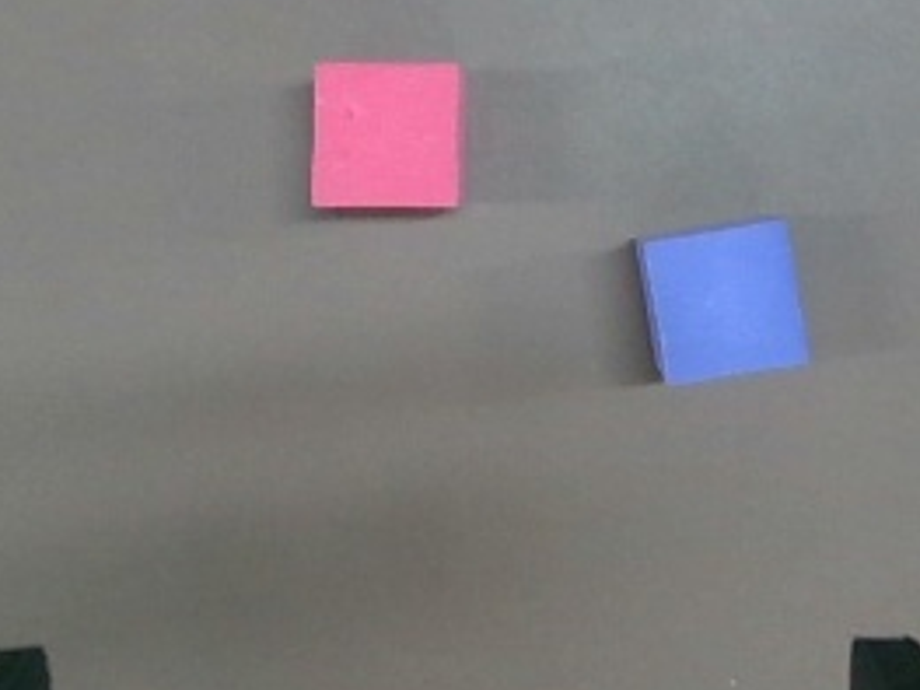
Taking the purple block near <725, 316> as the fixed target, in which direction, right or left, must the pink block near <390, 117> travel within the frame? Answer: right
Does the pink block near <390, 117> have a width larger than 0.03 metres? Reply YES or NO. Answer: YES.
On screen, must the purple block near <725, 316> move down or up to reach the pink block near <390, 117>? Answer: up
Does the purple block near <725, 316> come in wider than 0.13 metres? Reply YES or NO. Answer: NO.
